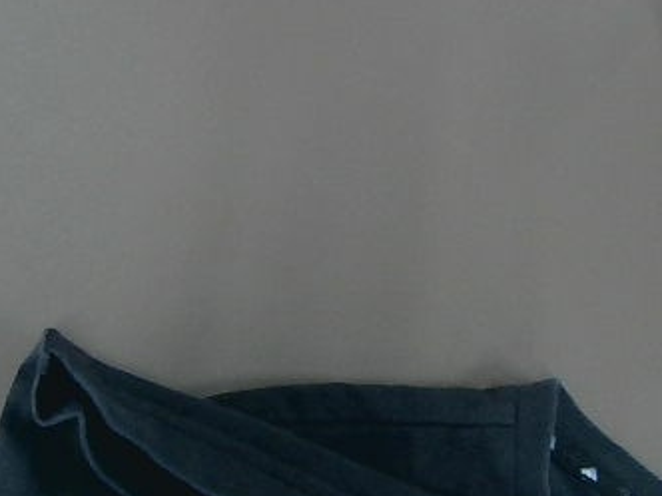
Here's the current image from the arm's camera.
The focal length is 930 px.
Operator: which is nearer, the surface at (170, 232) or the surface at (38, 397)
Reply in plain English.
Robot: From the camera's viewpoint, the closer of the surface at (170, 232) and the surface at (38, 397) is the surface at (38, 397).
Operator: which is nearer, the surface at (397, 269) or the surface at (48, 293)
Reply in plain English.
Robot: From the camera's viewpoint, the closer of the surface at (397, 269) and the surface at (48, 293) is the surface at (48, 293).
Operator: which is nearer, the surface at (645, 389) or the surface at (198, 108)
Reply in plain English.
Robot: From the camera's viewpoint, the closer of the surface at (645, 389) and the surface at (198, 108) is the surface at (198, 108).
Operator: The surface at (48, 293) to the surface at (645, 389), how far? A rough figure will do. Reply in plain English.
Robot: The distance from the surface at (48, 293) to the surface at (645, 389) is 253 millimeters.
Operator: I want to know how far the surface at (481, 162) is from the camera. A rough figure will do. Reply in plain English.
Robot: From the viewpoint of this photo, the surface at (481, 162) is 402 millimeters away.
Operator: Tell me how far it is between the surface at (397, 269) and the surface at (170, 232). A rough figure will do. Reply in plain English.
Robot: The real-world distance between the surface at (397, 269) and the surface at (170, 232) is approximately 92 millimeters.
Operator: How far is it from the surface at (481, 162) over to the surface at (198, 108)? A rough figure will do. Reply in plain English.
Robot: The segment joining the surface at (481, 162) and the surface at (198, 108) has a length of 131 millimeters.
